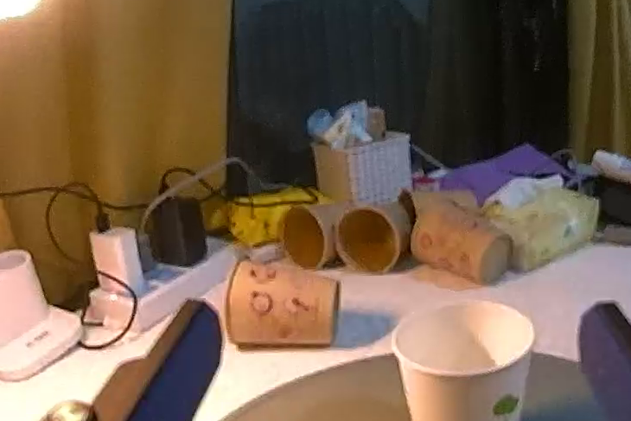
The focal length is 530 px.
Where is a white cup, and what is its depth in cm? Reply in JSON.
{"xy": [454, 405], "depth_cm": 22.6}
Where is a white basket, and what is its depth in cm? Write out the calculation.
Position in the image: (372, 171)
Opposite edges: (317, 176), (410, 164)
Apparent size = sqrt((410 - 317)^2 + (176 - 164)^2) = 94 px
True size: about 11.9 cm
Depth = focal length * true size / apparent size = 530 * 11.9 / 94 = 67.1 cm
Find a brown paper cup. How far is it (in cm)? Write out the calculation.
Position in the image: (277, 304)
Opposite edges: (282, 264), (282, 346)
Apparent size = 346 - 264 = 82 px
True size: about 6.5 cm
Depth = focal length * true size / apparent size = 530 * 6.5 / 82 = 42.0 cm
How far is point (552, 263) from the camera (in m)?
0.530
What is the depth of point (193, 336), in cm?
10.4
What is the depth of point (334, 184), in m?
0.659
